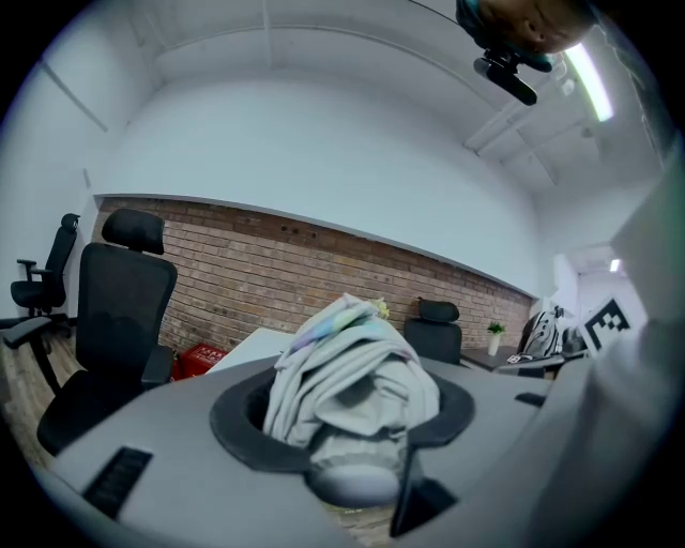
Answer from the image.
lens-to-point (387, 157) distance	0.99 m
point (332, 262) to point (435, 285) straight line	0.82 m
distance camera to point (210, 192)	0.77 m
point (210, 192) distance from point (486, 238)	2.15 m
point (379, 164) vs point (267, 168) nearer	point (267, 168)
